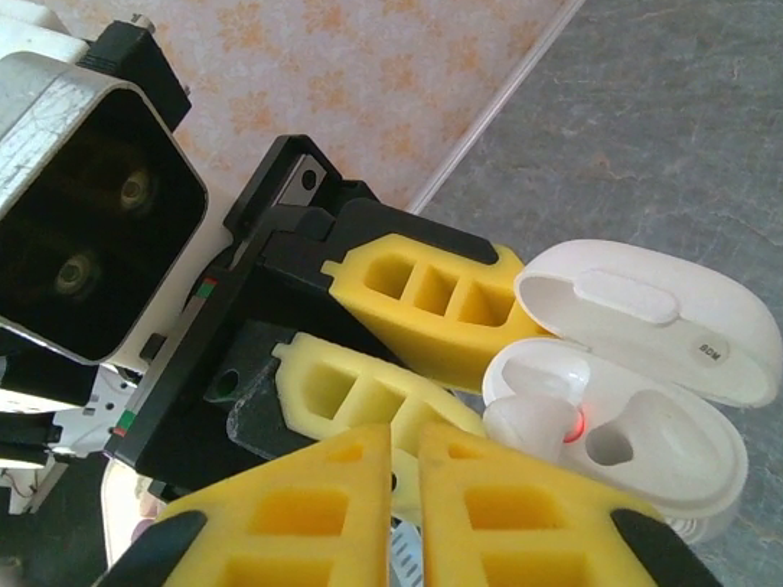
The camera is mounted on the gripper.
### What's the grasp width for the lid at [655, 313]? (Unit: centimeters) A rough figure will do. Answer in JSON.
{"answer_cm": 2}

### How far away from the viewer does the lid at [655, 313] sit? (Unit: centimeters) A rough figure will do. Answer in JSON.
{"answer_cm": 9}

